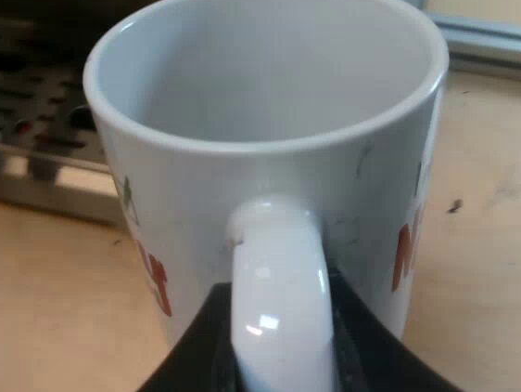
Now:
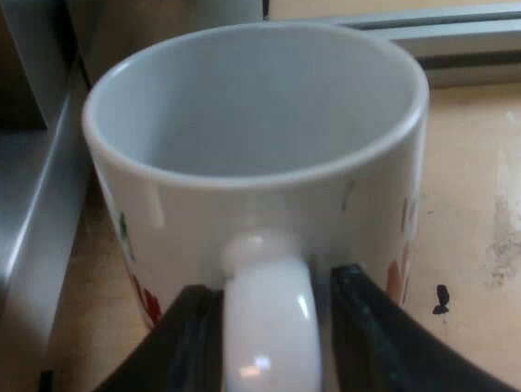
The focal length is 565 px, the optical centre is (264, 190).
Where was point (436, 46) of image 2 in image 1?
[515, 58]
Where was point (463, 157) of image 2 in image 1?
[506, 134]
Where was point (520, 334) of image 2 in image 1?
[490, 235]
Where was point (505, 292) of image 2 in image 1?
[493, 214]
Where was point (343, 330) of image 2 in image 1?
on the gripper
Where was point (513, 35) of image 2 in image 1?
out of view
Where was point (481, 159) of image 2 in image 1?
[516, 138]
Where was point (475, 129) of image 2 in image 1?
out of view
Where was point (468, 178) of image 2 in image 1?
[503, 148]
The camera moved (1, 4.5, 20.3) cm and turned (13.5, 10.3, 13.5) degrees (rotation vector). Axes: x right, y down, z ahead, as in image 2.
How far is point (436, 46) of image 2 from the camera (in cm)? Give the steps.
Same point in image 1: (515, 58)
Lens distortion: small
With the camera's turn undone = (515, 58) rotated by (-13.5, -10.3, -13.5) degrees = (377, 158)
Parallax in y = 158 - 46 = 112 px
Pixels from centre = 158 - 190 = -32 px
Depth = (focal length × move down - pixels from centre × move ahead) / parallax = (565 × 4.5 - (-32) × 20.3) / 112 = (2542.5 - (-649.6)) / 112 = 3192.1 / 112 = 28.5 cm
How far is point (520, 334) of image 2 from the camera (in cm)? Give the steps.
Same point in image 1: (490, 235)
Lens distortion: small
With the camera's turn undone = (490, 235) rotated by (-13.5, -10.3, -13.5) degrees = (405, 324)
Parallax in x = 405 - 520 = -115 px
Pixels from centre = 405 - 264 = 141 px
Depth = (focal length × move right - pixels from centre × move ahead) / parallax = (565 × 1 - 141 × 20.3) / (-115) = (565 - 2862.3) / (-115) = -2297.3 / (-115) = 20.0 cm
